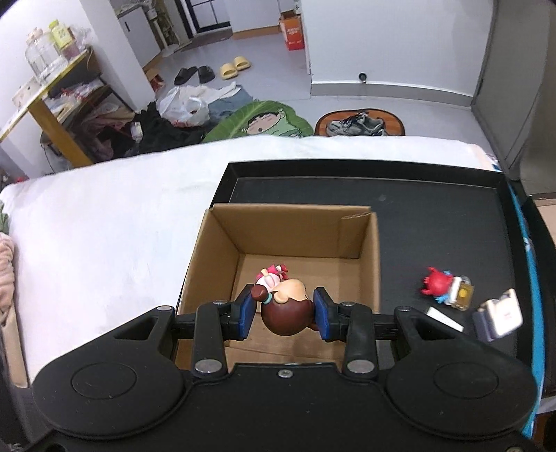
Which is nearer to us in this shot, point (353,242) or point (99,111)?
point (353,242)
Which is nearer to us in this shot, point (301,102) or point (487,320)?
point (487,320)
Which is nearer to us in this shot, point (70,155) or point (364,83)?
point (70,155)
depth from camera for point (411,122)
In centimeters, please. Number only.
107.8
